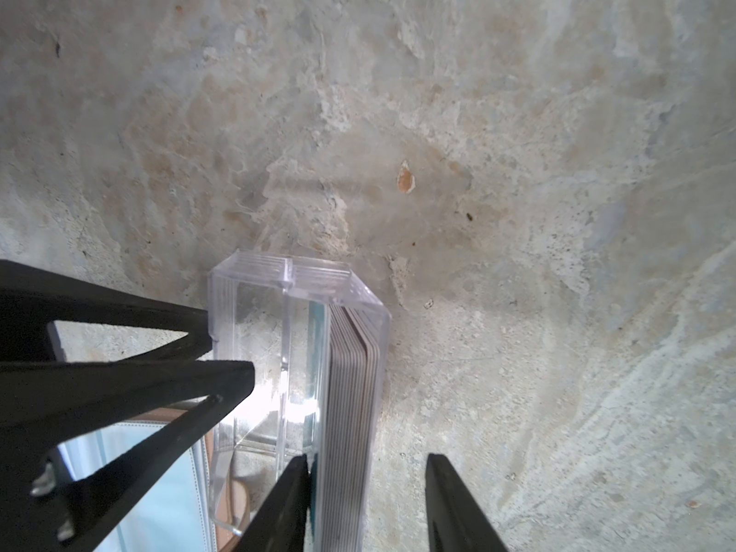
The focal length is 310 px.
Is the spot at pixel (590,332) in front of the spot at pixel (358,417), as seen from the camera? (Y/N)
N
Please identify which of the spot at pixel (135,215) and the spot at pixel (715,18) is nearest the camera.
The spot at pixel (715,18)
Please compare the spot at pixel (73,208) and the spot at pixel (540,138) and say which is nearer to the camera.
The spot at pixel (540,138)
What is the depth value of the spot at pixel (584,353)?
About 14.4 centimeters
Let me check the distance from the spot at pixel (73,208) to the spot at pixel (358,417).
About 19.4 centimeters
